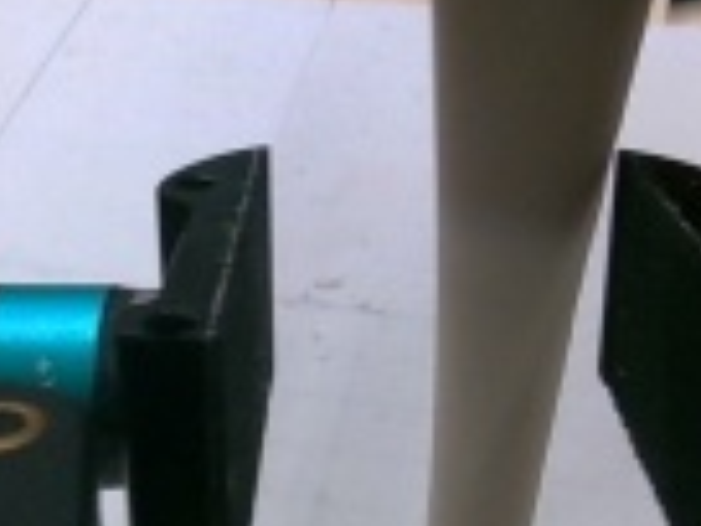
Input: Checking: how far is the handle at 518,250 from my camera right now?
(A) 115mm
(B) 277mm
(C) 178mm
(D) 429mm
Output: A
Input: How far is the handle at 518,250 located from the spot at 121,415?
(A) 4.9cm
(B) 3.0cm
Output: A
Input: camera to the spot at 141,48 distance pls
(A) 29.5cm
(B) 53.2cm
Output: B
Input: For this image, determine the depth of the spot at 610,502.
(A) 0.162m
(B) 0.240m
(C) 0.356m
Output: C
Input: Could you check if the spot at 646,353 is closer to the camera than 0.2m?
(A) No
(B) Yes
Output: B
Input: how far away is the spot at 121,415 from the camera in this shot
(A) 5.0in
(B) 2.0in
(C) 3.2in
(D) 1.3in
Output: C
